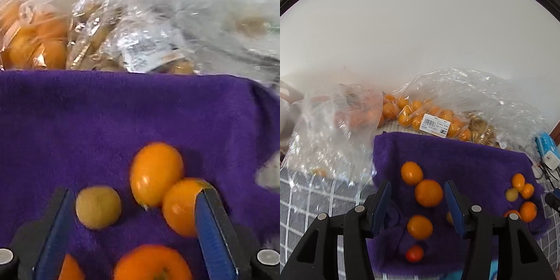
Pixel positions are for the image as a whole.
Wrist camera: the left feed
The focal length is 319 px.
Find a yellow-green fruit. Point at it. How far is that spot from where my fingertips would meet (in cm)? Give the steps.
Where the fingertips would meet: at (137, 203), depth ≈ 12.9 cm
Yellow-green fruit: at (97, 207), depth ≈ 18.3 cm
Ahead = object depth - fingertip depth = 18.3 - 12.9 = 5.4 cm
Right of the fingertips ≈ -2.3 cm
Down from the fingertips ≈ 1.8 cm
Total distance = √(ahead² + right² + down²) = √(5.4² + (-2.3)² + 1.8²) = 6.1 cm
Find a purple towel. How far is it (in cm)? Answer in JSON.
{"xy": [66, 120], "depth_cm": 24.9}
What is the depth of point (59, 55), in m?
0.294
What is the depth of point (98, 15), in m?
0.280
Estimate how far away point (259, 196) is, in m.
0.157
